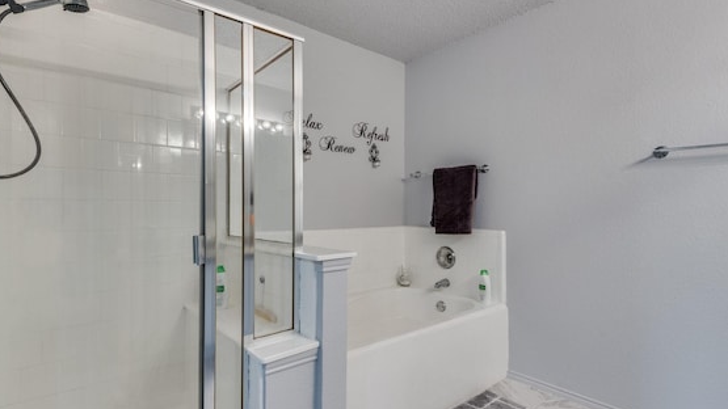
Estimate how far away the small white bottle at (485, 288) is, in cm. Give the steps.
Opposite edges: (484, 269), (485, 303)
Actual size ≈ 22.0 cm
Size in pixels = √((485 − 484)² + (303 − 269)²) = 34 px
Focal length ≈ 360 px
Distance = focal length × actual size / size in pixels = 360 × 22.0 / 34 = 232.9 cm
